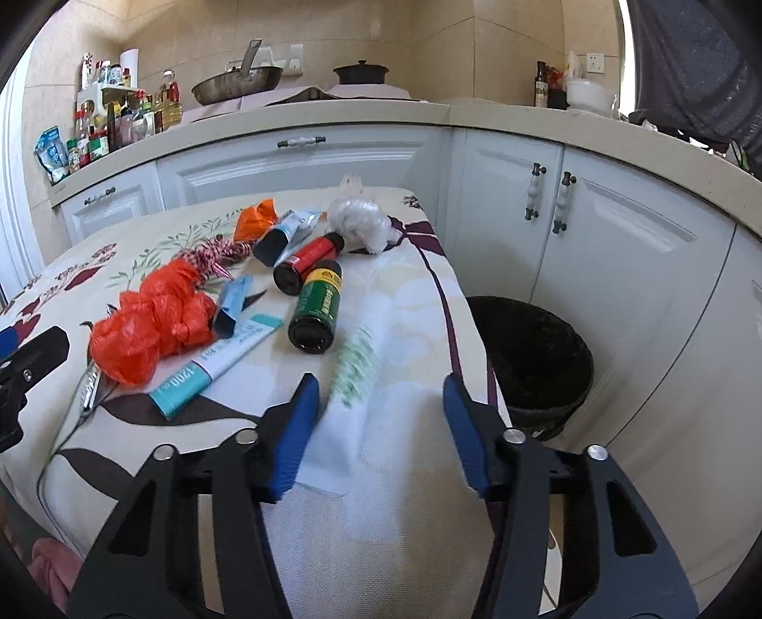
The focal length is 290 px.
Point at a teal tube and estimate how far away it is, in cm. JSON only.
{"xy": [214, 365], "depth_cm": 12.6}
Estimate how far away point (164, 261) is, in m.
0.248
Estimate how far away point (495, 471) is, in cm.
6.7
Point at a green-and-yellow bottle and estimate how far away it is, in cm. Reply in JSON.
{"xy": [317, 307], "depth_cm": 14.3}
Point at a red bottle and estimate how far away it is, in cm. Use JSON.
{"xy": [306, 260], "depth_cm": 19.2}
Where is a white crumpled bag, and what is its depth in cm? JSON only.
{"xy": [360, 224], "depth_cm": 21.5}
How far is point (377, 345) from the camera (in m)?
0.148
